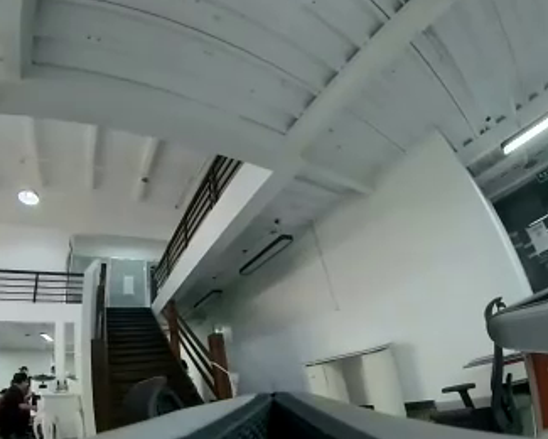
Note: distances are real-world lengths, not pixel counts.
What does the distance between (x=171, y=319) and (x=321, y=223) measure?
3.074 meters

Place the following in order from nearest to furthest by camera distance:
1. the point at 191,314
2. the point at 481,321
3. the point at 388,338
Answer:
the point at 481,321, the point at 388,338, the point at 191,314

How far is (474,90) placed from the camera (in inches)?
80.90

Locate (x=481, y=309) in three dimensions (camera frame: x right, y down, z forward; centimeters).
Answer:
(178.9, 69.0, 174.1)

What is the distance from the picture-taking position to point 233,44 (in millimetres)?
1508

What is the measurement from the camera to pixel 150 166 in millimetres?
3522

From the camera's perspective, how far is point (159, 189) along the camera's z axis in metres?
3.948

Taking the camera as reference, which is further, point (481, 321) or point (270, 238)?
point (270, 238)

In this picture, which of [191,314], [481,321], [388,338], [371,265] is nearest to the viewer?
[481,321]

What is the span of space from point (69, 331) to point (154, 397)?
5.028 m

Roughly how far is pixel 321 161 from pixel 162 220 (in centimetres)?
333.5

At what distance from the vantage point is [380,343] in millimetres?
2387

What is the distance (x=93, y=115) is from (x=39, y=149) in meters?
2.421

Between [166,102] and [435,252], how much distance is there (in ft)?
8.420

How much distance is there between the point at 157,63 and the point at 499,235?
113.14 inches

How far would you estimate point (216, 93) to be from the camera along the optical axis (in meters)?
1.780

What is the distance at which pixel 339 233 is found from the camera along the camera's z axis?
3164 millimetres

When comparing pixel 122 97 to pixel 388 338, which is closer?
pixel 122 97

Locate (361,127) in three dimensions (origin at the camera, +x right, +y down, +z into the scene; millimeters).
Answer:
(819, -884, 2351)

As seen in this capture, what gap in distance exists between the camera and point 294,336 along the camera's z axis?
334.1cm

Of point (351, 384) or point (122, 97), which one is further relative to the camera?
point (351, 384)

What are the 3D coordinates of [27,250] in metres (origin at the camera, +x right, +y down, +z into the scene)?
(-5.058, 0.403, 3.953)

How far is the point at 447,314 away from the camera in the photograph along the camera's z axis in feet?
6.394
